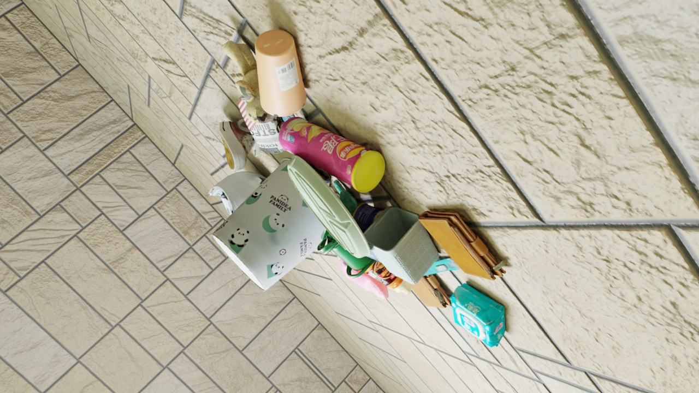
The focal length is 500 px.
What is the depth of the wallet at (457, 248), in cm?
79.4
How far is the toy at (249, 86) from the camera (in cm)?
87.8
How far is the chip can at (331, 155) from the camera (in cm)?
87.4
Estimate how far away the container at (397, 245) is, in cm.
92.2
